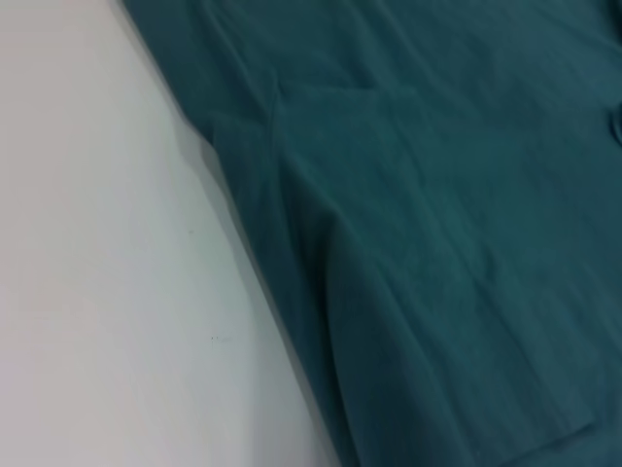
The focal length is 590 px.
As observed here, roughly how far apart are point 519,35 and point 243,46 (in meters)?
0.236

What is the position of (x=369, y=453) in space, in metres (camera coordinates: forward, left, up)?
(0.213, -0.023, -0.078)

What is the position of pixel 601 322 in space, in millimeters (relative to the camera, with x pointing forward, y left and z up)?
(302, -150, -43)

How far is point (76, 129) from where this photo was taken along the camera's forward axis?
245 millimetres

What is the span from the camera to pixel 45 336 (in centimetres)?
19.7

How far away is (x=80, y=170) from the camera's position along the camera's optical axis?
23.6cm

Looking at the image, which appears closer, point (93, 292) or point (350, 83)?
point (93, 292)

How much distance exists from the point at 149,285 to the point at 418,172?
0.514 ft

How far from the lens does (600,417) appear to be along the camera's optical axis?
0.267 metres

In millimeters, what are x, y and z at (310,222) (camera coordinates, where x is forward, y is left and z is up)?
(254, -3, 6)

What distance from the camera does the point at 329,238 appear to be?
9.75 inches

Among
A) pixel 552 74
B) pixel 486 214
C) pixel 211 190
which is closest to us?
pixel 211 190

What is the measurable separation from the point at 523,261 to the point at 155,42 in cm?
21.4

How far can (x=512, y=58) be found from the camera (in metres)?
0.418

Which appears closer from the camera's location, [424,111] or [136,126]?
[136,126]

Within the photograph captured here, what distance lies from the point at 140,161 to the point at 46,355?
91mm

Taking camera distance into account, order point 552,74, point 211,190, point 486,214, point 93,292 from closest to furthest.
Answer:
1. point 93,292
2. point 211,190
3. point 486,214
4. point 552,74

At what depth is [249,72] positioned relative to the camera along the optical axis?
301 millimetres

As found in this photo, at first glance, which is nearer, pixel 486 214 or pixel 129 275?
pixel 129 275

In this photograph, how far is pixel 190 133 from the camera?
0.269 m

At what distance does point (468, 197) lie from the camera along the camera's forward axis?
1.038ft

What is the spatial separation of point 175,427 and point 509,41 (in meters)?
0.364

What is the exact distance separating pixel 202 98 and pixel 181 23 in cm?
5.1
